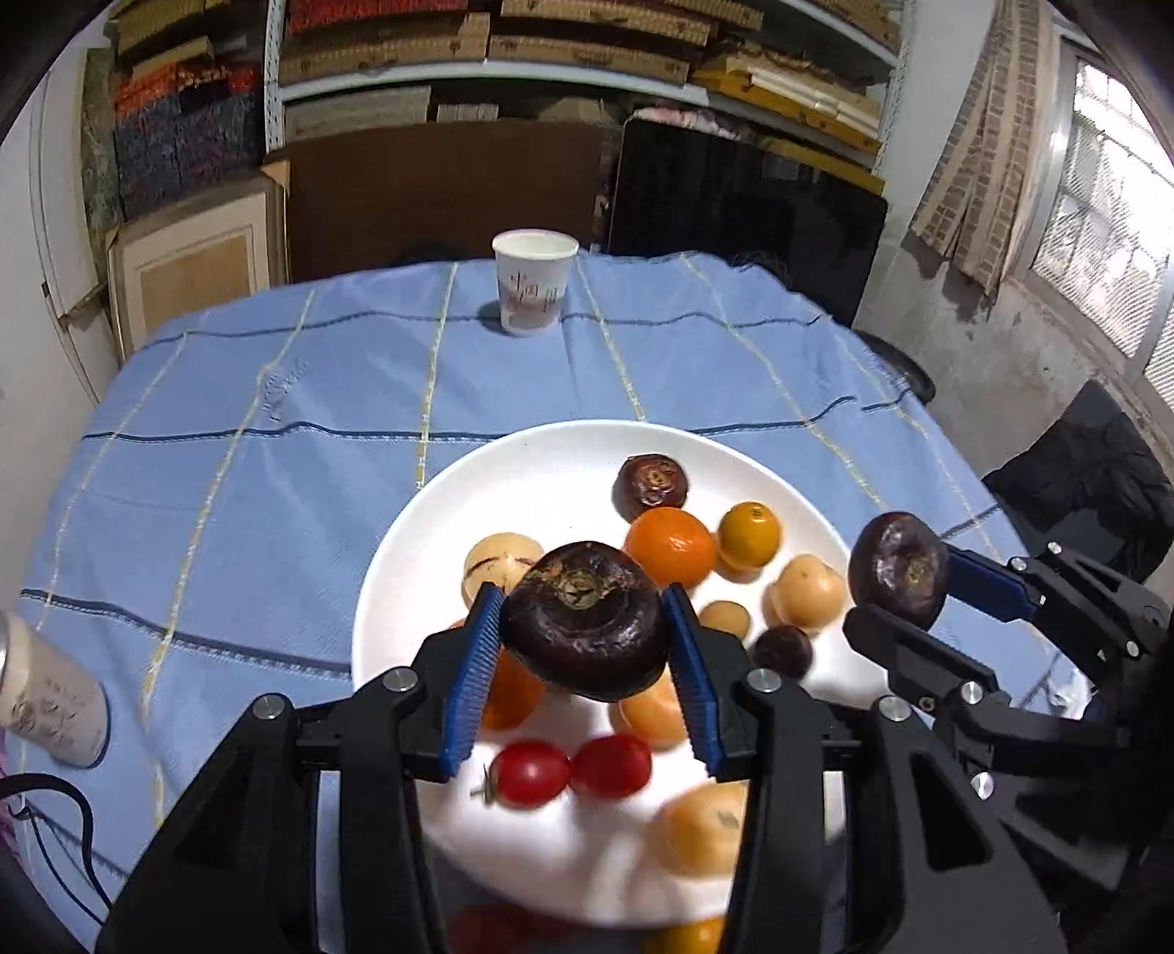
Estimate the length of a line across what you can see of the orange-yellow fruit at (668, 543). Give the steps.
True span ≈ 4.4 cm
Edges: (640, 515), (704, 578)
Span in pixels = √((704 - 640)² + (578 - 515)²) = 90 px
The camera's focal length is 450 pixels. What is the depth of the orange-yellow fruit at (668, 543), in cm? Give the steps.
Depth = focal length · true span / span in pixels = 450 · 4.4 / 90 = 22.0 cm
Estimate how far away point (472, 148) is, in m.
0.89
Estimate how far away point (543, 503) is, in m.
0.25
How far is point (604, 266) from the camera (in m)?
0.51
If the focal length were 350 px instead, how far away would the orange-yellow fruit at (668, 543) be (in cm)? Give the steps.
Depth = focal length · true span / span in pixels = 350 · 4.4 / 90 = 17.1 cm
